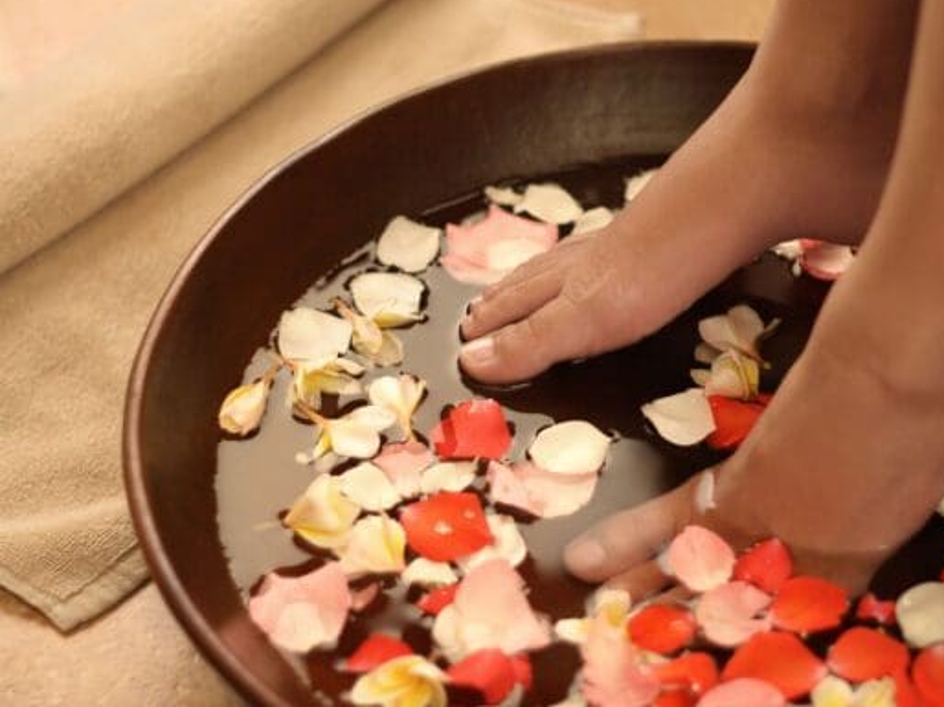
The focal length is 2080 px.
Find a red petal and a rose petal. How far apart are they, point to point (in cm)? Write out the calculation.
Red petal: pixel (777, 663), depth ≈ 81.0 cm
Rose petal: pixel (491, 614), depth ≈ 83.4 cm
Difference across the image ≈ 11.3 cm
Depth difference = 83.4 - 81.0 = 2.4 cm
Distance = √(difference across the image² + depth difference²) = √(11.3² + 2.4²) = 11.6 cm
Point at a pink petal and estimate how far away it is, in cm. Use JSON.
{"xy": [487, 241], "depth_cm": 99.8}
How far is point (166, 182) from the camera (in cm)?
109.8
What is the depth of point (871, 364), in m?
0.79
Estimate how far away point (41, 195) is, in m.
1.02
